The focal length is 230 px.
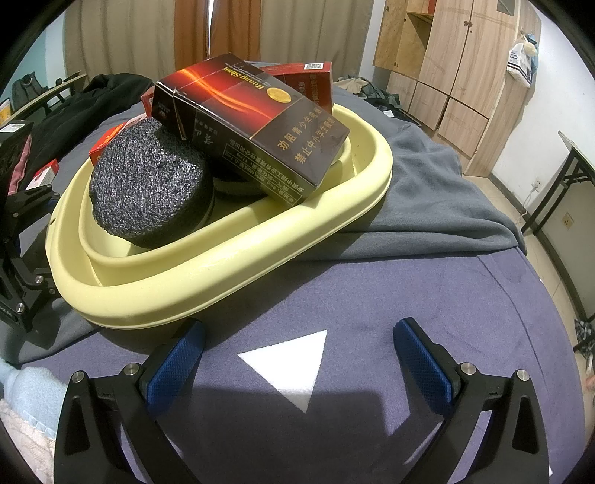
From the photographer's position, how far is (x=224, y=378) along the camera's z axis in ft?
0.281

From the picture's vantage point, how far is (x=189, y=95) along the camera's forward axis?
68 mm

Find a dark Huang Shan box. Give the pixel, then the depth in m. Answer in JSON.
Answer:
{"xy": [253, 123], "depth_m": 0.079}

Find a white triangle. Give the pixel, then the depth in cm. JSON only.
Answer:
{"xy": [294, 365], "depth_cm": 9.4}

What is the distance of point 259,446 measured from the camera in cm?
6.7

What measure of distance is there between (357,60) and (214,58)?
2.051 metres

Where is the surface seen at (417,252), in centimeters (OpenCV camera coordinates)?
(7.9, 0.2, 13.7)

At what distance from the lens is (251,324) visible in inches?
4.16

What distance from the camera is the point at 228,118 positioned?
0.243 feet

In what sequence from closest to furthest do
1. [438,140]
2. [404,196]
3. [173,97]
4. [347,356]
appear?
[173,97]
[347,356]
[404,196]
[438,140]

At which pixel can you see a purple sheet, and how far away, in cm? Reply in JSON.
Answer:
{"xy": [372, 298], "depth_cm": 11.7}

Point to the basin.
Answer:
(208, 276)

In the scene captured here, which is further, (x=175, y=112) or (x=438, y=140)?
(x=438, y=140)

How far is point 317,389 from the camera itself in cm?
8.5

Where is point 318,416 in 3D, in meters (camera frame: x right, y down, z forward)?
(0.009, 0.066, 0.075)

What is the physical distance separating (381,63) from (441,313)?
2.041 metres

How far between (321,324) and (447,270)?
0.304 ft

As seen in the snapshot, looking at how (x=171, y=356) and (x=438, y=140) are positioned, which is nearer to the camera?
(x=171, y=356)

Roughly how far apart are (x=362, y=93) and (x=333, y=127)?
72.38 inches

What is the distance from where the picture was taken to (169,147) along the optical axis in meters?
0.088

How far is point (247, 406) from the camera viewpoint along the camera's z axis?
7.9 centimetres
